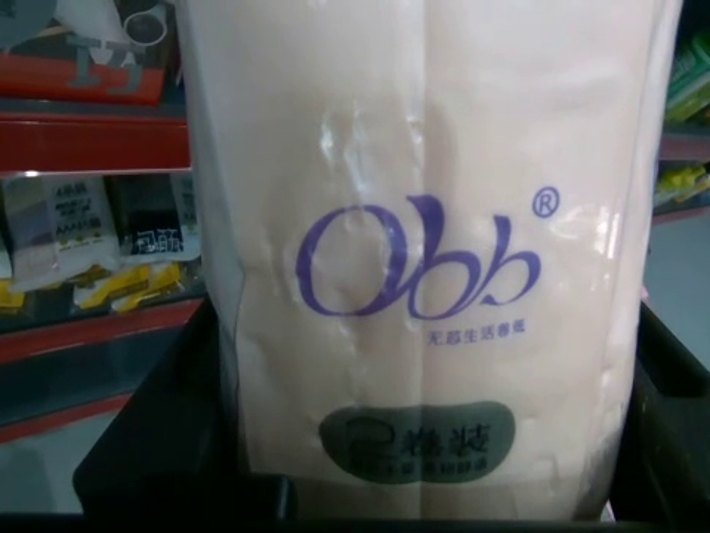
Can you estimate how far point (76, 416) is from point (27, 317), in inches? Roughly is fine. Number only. 17
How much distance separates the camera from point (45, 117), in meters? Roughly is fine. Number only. 0.27
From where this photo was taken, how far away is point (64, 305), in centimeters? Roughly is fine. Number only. 61
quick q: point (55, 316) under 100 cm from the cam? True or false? true
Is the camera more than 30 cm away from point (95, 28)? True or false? false
